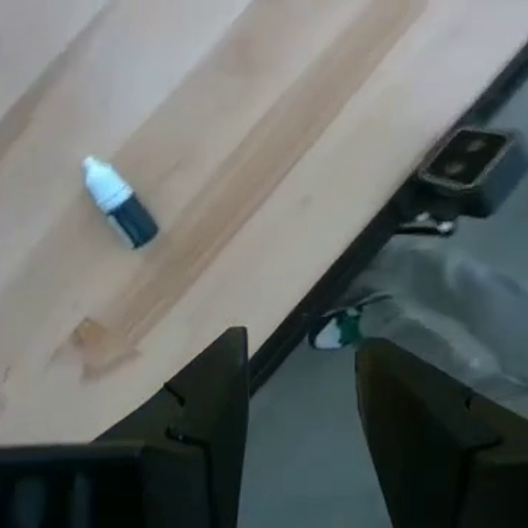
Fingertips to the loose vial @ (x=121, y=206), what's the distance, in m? About 0.152 m.
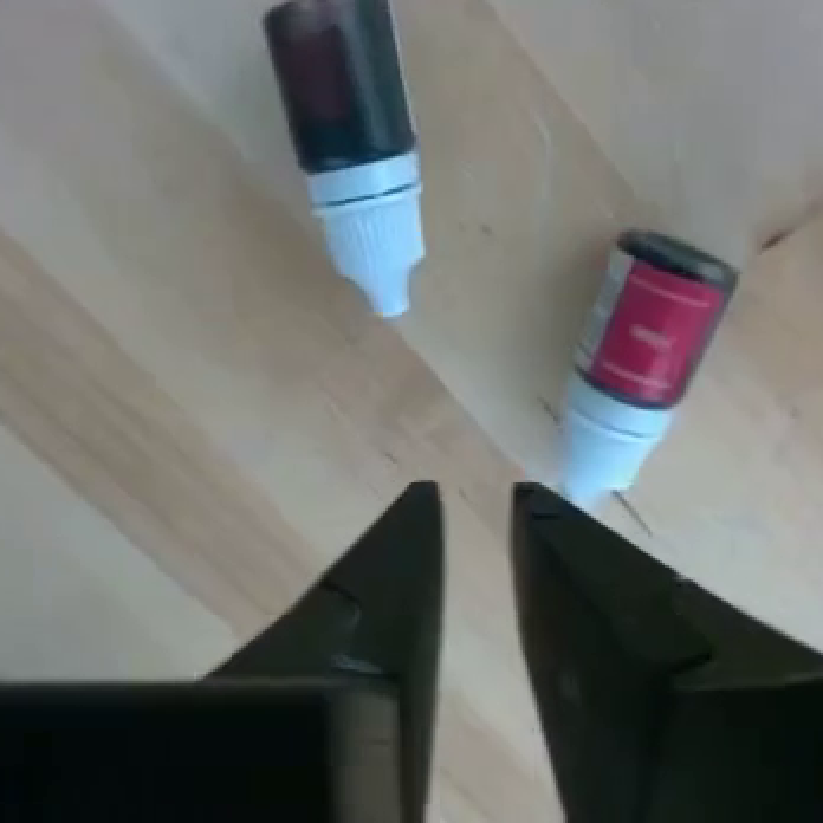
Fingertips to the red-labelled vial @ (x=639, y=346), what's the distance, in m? About 0.035 m.
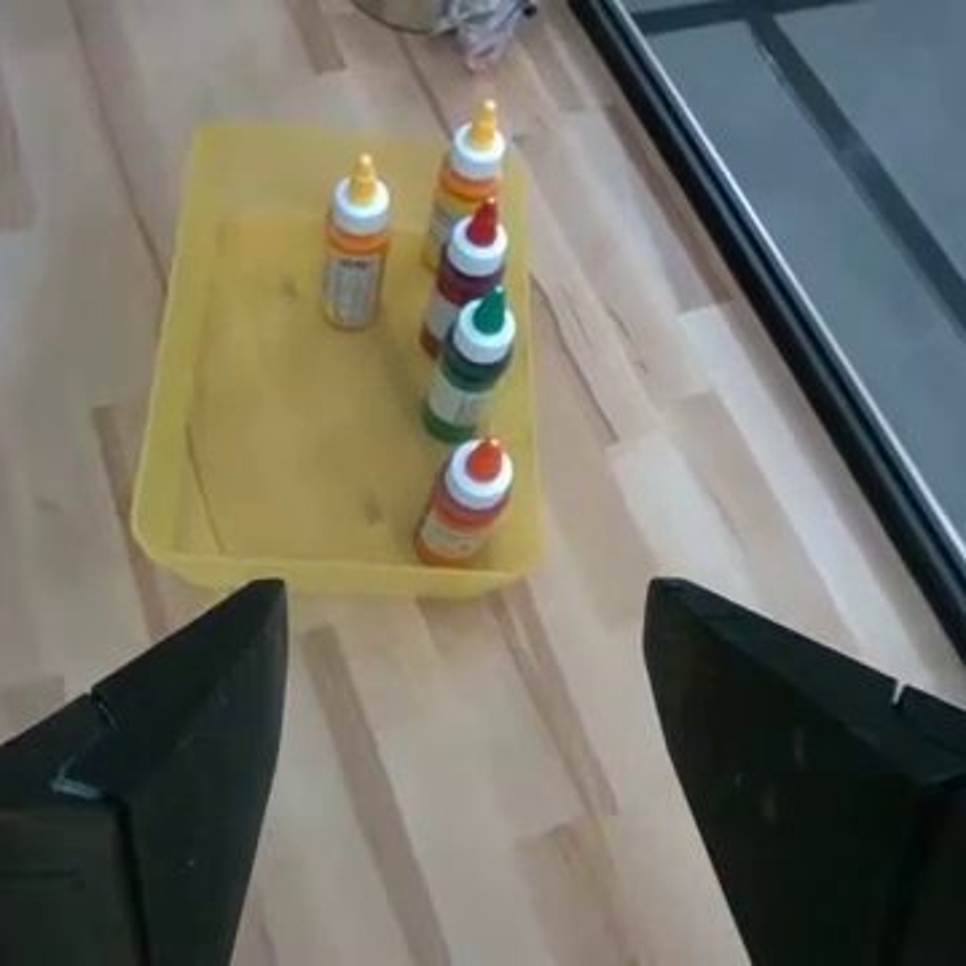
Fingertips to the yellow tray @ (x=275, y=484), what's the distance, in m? About 0.367 m.
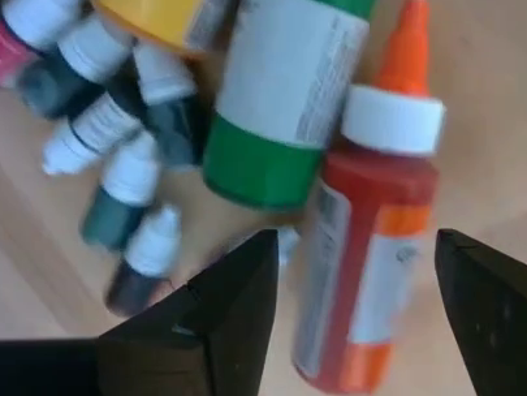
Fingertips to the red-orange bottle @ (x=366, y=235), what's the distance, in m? About 0.008 m.
